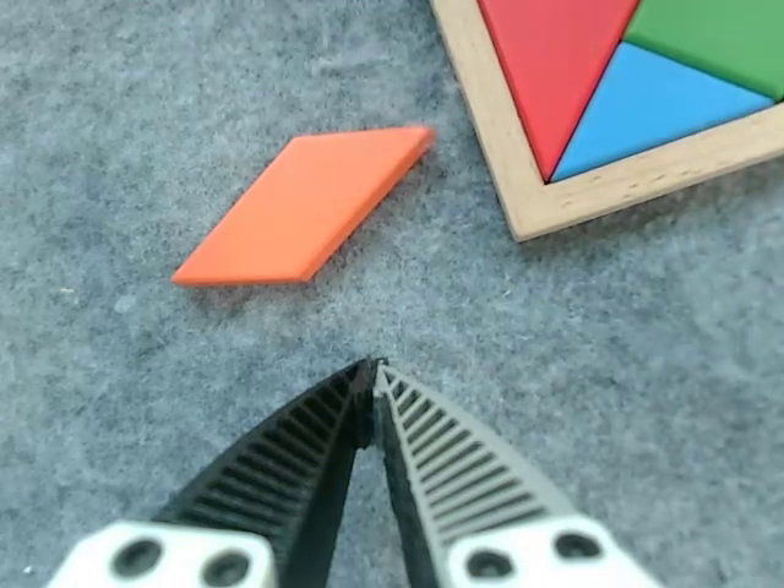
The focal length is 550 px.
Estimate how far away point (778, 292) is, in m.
0.121
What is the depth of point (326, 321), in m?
0.138
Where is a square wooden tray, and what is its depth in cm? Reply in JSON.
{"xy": [489, 110], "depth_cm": 12.6}
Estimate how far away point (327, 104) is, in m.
0.143
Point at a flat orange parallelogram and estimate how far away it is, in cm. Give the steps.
Position in the image: (300, 206)
Opposite edges: (264, 171), (343, 242)
Size in pixels = √((343 - 264)² + (242 - 171)²) = 106 px
Physical size ≈ 2.6 cm
Distance from the camera = focal length · physical size / size in pixels = 550 · 2.6 / 106 = 13.5 cm
